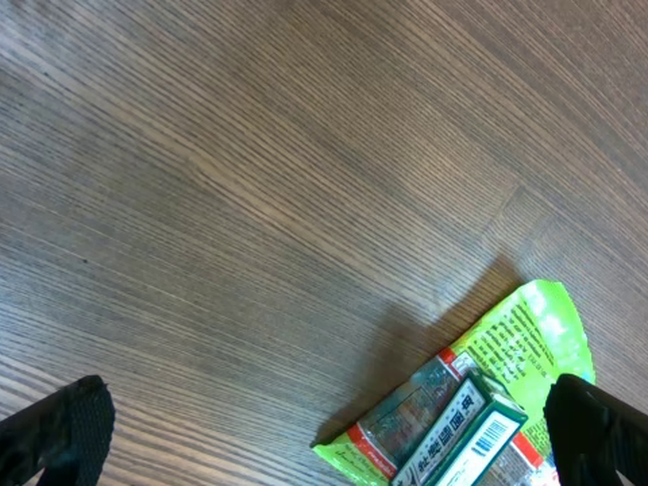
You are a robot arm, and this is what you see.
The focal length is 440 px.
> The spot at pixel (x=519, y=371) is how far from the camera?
10.5 in
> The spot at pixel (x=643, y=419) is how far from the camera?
2.8 in
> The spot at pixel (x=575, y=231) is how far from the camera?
11.1 in
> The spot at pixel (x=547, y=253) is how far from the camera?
11.0 in
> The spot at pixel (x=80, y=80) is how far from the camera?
7.5 in
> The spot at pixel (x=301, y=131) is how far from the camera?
8.7 in
